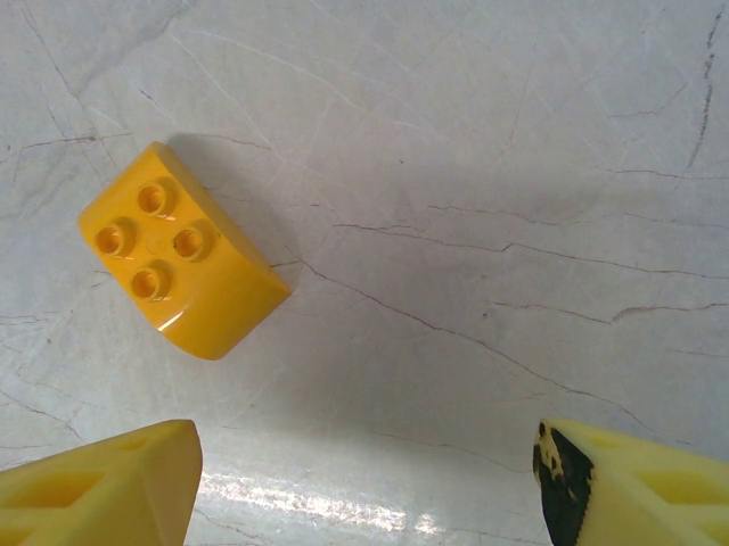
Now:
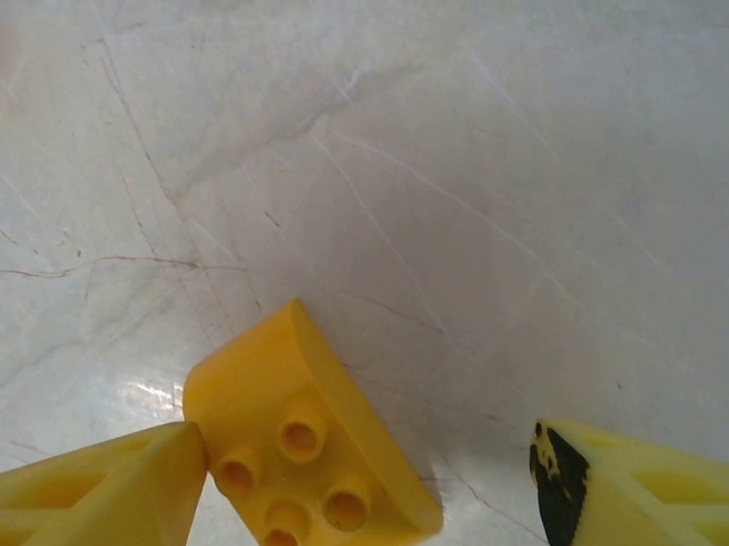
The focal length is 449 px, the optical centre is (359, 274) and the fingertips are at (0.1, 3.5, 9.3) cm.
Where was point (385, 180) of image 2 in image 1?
[219, 52]
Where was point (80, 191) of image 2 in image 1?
[9, 103]
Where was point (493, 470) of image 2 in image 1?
[324, 248]
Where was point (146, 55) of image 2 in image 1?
[52, 1]
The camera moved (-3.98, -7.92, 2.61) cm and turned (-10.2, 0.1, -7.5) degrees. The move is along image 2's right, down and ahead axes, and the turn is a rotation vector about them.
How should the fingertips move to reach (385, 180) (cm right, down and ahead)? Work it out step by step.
Same point in image 1: (219, 52)
Lens distortion: small
Without the rotation = (219, 52) rotated by (10.2, -0.1, 7.5) degrees = (241, -78)
Disparity in y = -78 − 180 = -258 px
Pixels from centre = -78 − 274 = -352 px
Depth = (focal length × move down − pixels from centre × move ahead) ÷ disparity = (449 × (-7.92) − (-352) × 2.61) ÷ (-258) = (-3556.08 − (-918.72)) ÷ (-258) = -2637.36 ÷ (-258) = 10.2 cm
Right of the camera = (x − centre x) × depth ÷ focal length = (385 − 359) × 10.2 ÷ 449 = 0.6 cm
Down from the camera = (y − centre y) × depth ÷ focal length = (180 − 274) × 10.2 ÷ 449 = -2.1 cm
Offset = (right, down, depth) − fingertips = (0.6, -2.1, 10.2) − (0.1, 3.5, 9.3) = (0.5, -5.6, 0.9) cm
Would closing now pinch that exact spot? no
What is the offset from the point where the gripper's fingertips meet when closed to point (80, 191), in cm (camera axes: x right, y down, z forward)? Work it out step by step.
Same point in image 1: (9, 103)
Lens distortion: small
Without the rotation = (9, 103) rotated by (10.2, -0.1, 7.5) degrees = (6, -48)
Disparity in y = -48 − 191 = -239 px
Pixels from centre = -48 − 274 = -322 px
Depth = (focal length × move down − pixels from centre × move ahead) ÷ disparity = (449 × (-7.92) − (-322) × 2.61) ÷ (-239) = (-3556.08 − (-840.42)) ÷ (-239) = -2715.66 ÷ (-239) = 11.4 cm
Right of the camera = (x − centre x) × depth ÷ focal length = (80 − 359) × 11.4 ÷ 449 = -7.1 cm
Down from the camera = (y − centre y) × depth ÷ focal length = (191 − 274) × 11.4 ÷ 449 = -2.1 cm
Offset = (right, down, depth) − fingertips = (-7.1, -2.1, 11.4) − (0.1, 3.5, 9.3) = (-7.2, -5.6, 2.1) cm
Would closing now pinch that exact spot? no
